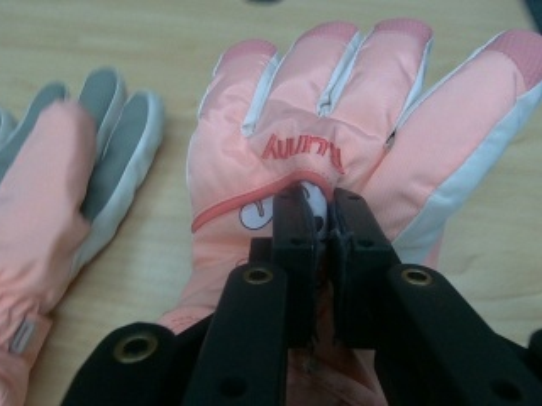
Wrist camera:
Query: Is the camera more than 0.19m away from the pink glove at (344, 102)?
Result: Nope.
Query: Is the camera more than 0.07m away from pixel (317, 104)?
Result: Yep.
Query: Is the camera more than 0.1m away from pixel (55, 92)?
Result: Yep.
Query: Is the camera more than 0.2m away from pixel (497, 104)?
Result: Nope.
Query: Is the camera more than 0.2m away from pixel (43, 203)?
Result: Nope.
